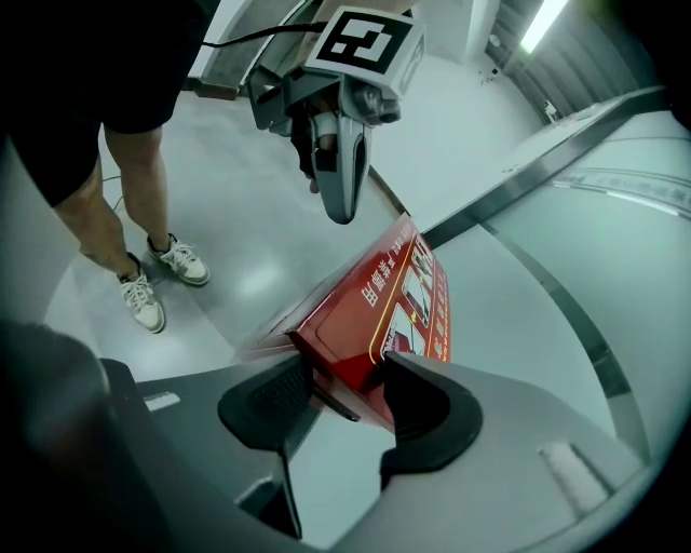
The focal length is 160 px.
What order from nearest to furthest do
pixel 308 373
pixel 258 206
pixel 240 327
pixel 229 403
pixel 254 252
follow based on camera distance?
pixel 229 403, pixel 308 373, pixel 240 327, pixel 254 252, pixel 258 206

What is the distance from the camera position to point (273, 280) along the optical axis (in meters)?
0.733

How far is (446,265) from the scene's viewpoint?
0.635m

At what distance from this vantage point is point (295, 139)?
0.475 feet

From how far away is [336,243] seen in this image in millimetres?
1171

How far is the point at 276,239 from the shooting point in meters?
0.846

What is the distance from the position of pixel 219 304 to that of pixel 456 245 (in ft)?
3.583

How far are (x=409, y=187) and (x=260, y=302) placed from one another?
2.785 m

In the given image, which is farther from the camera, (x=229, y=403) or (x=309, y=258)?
(x=309, y=258)

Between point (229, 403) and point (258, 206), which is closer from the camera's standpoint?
point (229, 403)

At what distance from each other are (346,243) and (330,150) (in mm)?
1146

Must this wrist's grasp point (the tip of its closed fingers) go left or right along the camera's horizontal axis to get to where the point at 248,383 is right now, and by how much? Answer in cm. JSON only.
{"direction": "left", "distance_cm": 3.1}

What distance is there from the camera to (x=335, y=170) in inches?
4.81

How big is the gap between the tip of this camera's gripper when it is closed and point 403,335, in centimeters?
5.3

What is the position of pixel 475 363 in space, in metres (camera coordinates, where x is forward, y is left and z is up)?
(0.231, -0.238, -0.167)

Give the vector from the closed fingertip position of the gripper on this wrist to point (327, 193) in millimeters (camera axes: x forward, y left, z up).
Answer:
(36, 11, 128)

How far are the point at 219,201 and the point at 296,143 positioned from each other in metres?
0.870

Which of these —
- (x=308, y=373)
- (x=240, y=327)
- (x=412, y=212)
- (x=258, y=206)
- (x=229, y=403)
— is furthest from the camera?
(x=412, y=212)

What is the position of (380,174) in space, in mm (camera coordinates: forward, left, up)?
(2626, -602, 1783)

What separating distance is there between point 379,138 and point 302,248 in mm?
2728

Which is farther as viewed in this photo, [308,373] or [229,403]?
[308,373]

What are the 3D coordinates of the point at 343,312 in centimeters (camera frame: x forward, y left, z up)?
(10.0, 0.2, -2.5)

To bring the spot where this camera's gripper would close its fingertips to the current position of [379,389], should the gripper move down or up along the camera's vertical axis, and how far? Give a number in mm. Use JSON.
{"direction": "down", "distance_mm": 22}

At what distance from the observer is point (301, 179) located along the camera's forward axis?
4.144 feet

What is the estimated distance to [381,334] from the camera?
10.9 centimetres

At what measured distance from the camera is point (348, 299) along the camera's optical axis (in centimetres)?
10.6

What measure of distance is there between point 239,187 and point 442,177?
2642 mm
